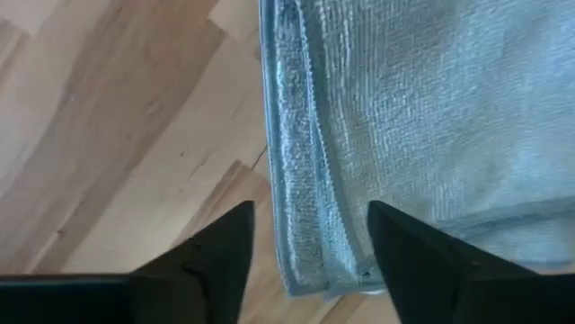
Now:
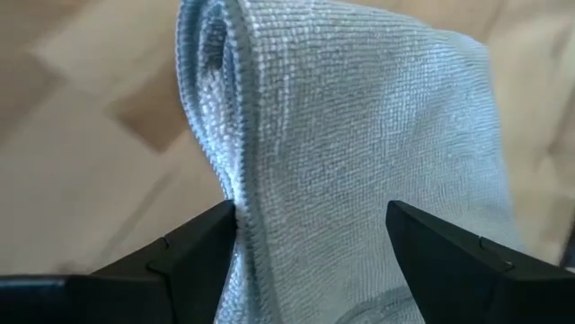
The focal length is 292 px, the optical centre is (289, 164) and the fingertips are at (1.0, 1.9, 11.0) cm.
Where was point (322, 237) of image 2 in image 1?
[393, 158]
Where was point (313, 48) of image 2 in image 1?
out of view
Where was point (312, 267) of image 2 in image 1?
[382, 183]
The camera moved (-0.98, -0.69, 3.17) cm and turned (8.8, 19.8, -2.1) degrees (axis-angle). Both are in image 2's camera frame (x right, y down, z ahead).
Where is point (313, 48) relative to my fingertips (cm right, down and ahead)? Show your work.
Same point in image 1: out of view, so can't triangulate
Depth by eye ≈ 9.8 cm
Right of the camera = (x − centre x) × depth ÷ focal length = (313 − 289) × 9.8 ÷ 292 = 0.8 cm
Down from the camera = (y − centre y) × depth ÷ focal length = (48 − 164) × 9.8 ÷ 292 = -3.9 cm
Offset = (right, down, depth) − fingertips = (0.8, -3.9, 9.8) − (1.0, 1.9, 11.0) = (-0.2, -5.8, -1.2) cm
Is that point where the fingertips would close? no
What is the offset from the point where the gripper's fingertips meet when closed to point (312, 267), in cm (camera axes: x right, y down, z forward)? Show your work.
Same point in image 1: (382, 183)
Lens distortion: small
With the camera's turn undone = (382, 183) rotated by (-8.8, -19.8, 2.1) degrees = (277, 229)
Disparity in y = 229 − 267 = -38 px
Pixels from centre = 229 − 164 = 65 px
Depth = (focal length × move down − pixels from centre × move ahead) ÷ disparity = (292 × (-0.69) − 65 × 3.17) ÷ (-38) = (-201.48 − 206.05) ÷ (-38) = -407.53 ÷ (-38) = 10.7 cm
Right of the camera = (x − centre x) × depth ÷ focal length = (312 − 289) × 10.7 ÷ 292 = 0.8 cm
Down from the camera = (y − centre y) × depth ÷ focal length = (267 − 164) × 10.7 ÷ 292 = 3.8 cm
Offset = (right, down, depth) − fingertips = (0.8, 3.8, 10.7) − (1.0, 1.9, 11.0) = (-0.2, 1.9, -0.3) cm
Is that point where the fingertips would close? maybe
